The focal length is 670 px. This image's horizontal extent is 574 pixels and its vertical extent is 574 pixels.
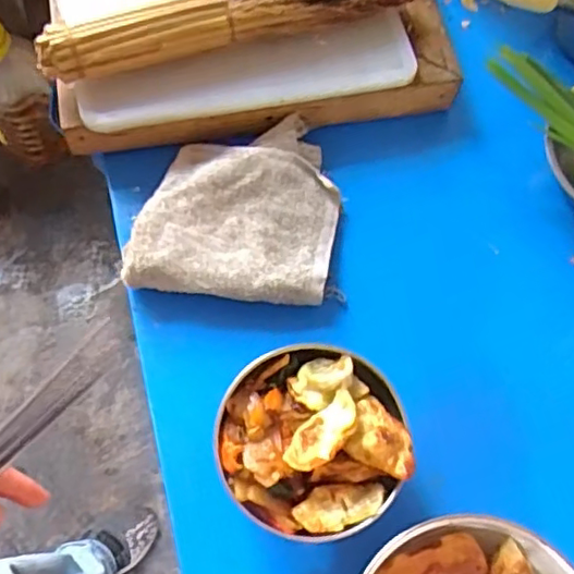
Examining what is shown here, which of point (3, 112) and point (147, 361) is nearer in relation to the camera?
point (147, 361)

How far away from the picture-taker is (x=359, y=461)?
18.49 inches

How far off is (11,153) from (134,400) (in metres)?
0.610

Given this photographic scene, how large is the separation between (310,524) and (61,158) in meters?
1.156

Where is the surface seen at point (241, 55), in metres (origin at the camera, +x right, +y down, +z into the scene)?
(-0.042, -0.213, 0.625)

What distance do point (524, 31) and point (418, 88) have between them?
18.9 centimetres

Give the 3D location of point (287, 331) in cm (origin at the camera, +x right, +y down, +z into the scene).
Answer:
(0.0, 3.9, 58.5)

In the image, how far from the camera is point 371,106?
2.145 ft

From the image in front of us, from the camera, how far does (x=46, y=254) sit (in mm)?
1396

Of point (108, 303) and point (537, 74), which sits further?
point (108, 303)

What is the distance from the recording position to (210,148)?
633 mm

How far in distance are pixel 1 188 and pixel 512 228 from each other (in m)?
1.175

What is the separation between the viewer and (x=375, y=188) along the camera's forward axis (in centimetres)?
65.0

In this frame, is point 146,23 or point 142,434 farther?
point 142,434

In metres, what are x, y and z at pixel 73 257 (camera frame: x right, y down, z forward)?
(-0.436, -0.060, 1.390)

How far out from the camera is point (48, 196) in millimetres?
1456

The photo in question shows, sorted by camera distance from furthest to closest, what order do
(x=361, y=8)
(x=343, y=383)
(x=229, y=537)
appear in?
1. (x=361, y=8)
2. (x=229, y=537)
3. (x=343, y=383)

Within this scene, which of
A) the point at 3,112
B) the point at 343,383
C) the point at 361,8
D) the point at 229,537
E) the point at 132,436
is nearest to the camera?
the point at 343,383

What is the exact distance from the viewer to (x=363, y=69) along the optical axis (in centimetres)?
63.6

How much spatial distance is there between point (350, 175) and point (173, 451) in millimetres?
303

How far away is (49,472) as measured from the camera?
1237 millimetres

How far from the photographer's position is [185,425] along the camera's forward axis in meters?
0.592

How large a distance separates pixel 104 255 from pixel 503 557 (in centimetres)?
109.4
